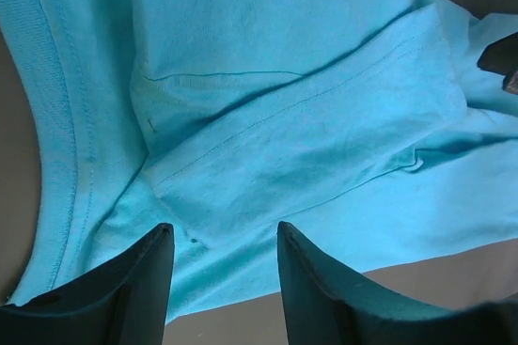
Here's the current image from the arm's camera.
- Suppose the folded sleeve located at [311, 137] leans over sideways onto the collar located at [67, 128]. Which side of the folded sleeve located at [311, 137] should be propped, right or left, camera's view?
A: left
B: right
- A
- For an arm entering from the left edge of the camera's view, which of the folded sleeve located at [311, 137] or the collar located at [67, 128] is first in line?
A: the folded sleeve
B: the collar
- B
